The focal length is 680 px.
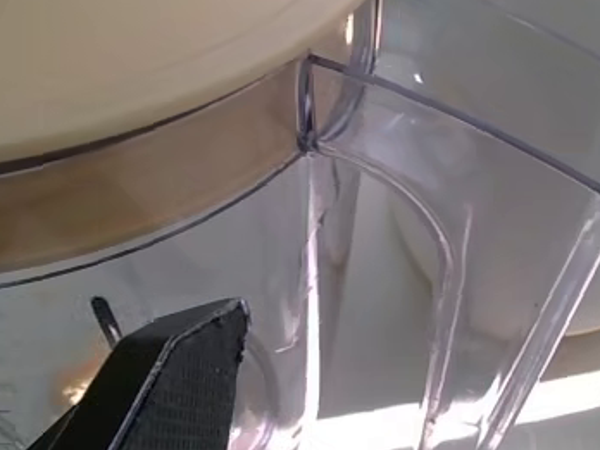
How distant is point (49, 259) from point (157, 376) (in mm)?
24

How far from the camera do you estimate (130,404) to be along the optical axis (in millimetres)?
67

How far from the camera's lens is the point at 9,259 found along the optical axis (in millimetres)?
85

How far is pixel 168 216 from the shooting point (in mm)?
88

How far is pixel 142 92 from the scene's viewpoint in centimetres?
7.7

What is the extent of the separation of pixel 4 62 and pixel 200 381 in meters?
0.042

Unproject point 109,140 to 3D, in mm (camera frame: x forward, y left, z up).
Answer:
(77, 20, 9)

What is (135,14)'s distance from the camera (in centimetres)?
8.5

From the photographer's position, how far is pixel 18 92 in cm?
7.5

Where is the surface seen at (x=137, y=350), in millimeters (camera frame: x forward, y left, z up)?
(77, 18, -14)

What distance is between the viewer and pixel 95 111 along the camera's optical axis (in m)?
0.074

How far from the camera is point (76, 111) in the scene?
0.241 feet

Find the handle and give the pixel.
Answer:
[512,225]

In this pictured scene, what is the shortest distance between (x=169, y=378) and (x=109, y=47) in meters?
0.038
